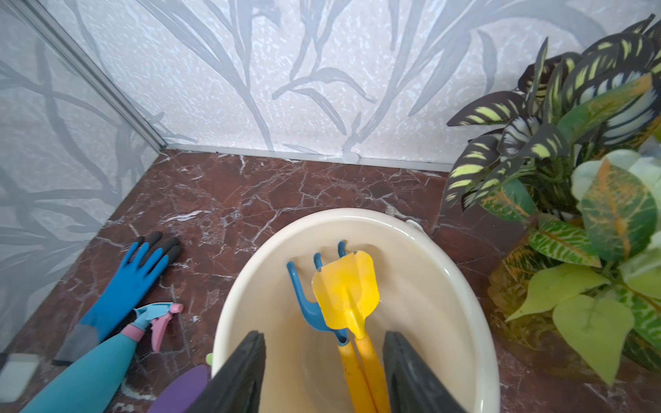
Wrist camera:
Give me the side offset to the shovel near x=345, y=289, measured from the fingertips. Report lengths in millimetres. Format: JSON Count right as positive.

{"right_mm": 23}

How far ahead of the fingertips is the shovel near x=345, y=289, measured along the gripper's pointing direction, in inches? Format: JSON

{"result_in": 5.2}

